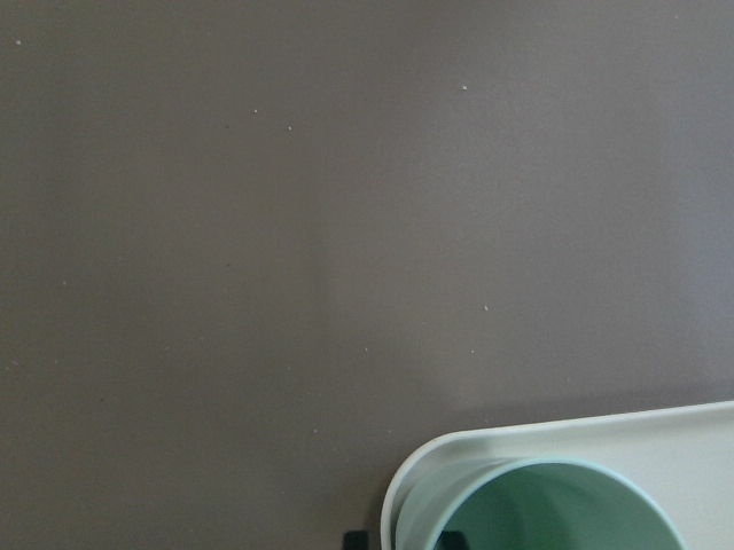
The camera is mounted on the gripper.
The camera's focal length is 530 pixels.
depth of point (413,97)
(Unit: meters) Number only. 0.257
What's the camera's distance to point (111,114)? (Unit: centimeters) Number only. 23.7
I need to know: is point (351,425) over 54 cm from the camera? nope
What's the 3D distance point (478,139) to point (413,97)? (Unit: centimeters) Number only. 3.7
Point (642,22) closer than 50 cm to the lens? yep
